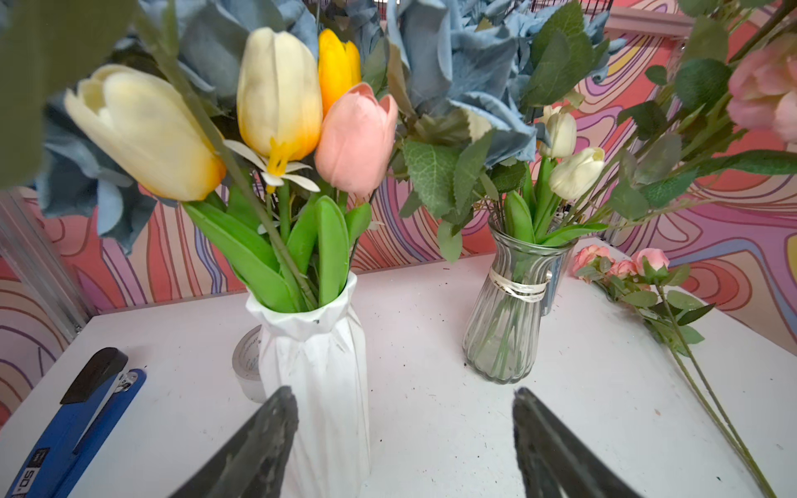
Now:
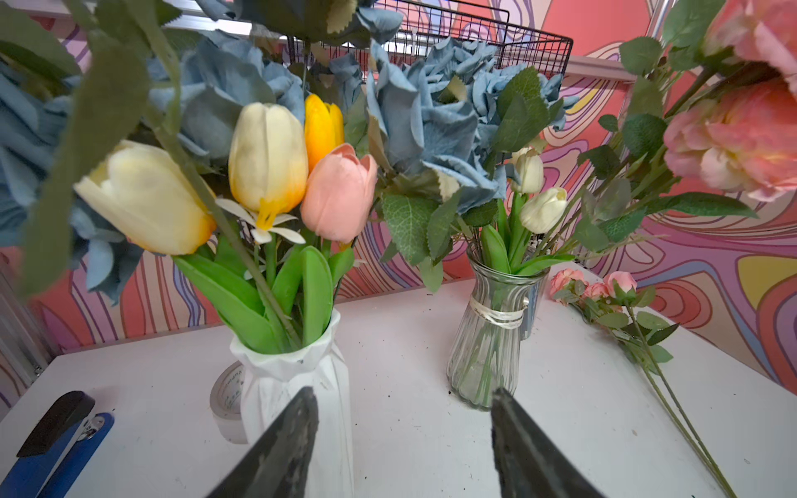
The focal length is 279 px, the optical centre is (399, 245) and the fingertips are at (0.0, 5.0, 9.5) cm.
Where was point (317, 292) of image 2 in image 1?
[332, 249]
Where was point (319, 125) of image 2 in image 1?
[335, 64]
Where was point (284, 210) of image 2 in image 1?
[297, 156]
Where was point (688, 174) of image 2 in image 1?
[756, 125]
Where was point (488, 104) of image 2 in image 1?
[521, 50]
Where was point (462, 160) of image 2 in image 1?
[495, 98]
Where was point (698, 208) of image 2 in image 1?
[764, 166]
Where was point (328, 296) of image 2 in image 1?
[344, 255]
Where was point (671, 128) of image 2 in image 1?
[740, 71]
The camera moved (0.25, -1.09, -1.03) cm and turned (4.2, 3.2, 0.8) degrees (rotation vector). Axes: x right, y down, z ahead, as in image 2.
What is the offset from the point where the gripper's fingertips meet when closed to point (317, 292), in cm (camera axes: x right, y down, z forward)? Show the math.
In image 1: (332, 249)
Lens distortion: small, but non-square pixels can throw off triangulation
Depth ≈ 15.3 cm
Right of the camera ≈ -4.6 cm
Down from the camera ≈ 2.4 cm
Offset = (right, down, depth) - fingertips = (-4.6, 2.4, 15.3) - (0.0, 5.0, 9.5) = (-4.6, -2.6, 5.8) cm
Is that point where the fingertips would close? no
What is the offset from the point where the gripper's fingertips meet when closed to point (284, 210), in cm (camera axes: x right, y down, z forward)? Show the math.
In image 1: (297, 156)
Lens distortion: small, but non-square pixels can throw off triangulation
Depth ≈ 12.8 cm
Right of the camera = (x - centre x) · depth / focal length = (284 - 399) · 12.8 / 279 = -5.3 cm
Down from the camera = (y - centre y) · depth / focal length = (210 - 245) · 12.8 / 279 = -1.6 cm
Offset = (right, down, depth) - fingertips = (-5.3, -1.6, 12.8) - (0.0, 5.0, 9.5) = (-5.3, -6.6, 3.3) cm
Is that point where the fingertips would close? no
